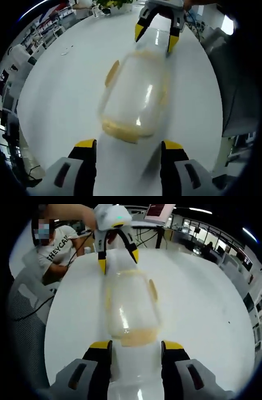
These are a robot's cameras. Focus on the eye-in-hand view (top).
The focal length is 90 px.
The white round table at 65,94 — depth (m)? 0.183 m.
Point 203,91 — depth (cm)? 15.7 cm.
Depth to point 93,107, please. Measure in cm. 16.3 cm.
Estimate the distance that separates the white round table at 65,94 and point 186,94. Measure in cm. 29.2 cm.
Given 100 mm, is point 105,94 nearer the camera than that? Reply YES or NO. NO.
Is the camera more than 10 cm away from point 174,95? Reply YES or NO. YES.
